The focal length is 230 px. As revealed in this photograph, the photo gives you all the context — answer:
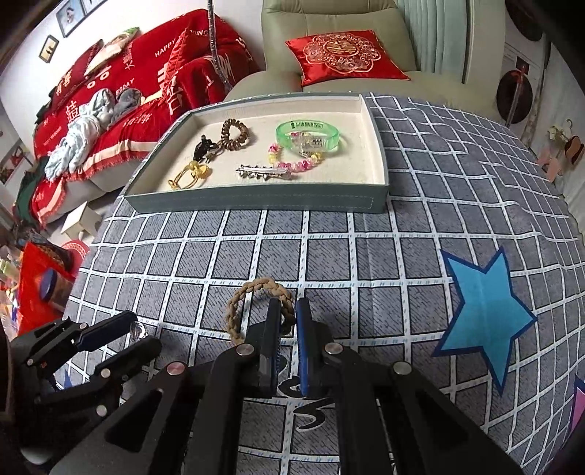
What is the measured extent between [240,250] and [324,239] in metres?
0.073

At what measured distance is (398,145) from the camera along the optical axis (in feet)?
0.777

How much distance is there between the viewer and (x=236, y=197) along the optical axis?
19.8 cm

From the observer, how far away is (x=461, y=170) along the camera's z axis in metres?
0.204

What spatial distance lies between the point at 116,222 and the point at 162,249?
0.402 ft

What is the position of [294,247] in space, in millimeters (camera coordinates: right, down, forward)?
(7, -2, 184)

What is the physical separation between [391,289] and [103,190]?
1620 millimetres

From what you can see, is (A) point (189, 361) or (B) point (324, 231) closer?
(A) point (189, 361)

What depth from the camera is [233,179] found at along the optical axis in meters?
0.238

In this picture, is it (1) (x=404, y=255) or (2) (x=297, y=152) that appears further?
(2) (x=297, y=152)

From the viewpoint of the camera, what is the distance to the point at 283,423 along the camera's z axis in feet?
0.383

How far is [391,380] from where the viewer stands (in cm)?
6.4

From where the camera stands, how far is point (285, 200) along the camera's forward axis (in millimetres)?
193

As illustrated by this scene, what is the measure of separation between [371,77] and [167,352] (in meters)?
0.916

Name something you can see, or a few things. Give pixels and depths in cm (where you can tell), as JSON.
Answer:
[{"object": "brown coil hair tie", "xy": [236, 133]}, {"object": "green bangle", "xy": [309, 135]}, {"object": "braided rope bracelet", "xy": [256, 296]}, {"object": "silver hair clip", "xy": [263, 172], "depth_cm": 22.4}, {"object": "black clip", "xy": [205, 148], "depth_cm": 26.7}]

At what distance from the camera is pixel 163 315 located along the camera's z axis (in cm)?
17.1

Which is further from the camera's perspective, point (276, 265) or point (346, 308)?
point (276, 265)

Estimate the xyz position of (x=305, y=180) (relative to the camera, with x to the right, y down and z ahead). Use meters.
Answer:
(0.020, -0.070, 0.220)
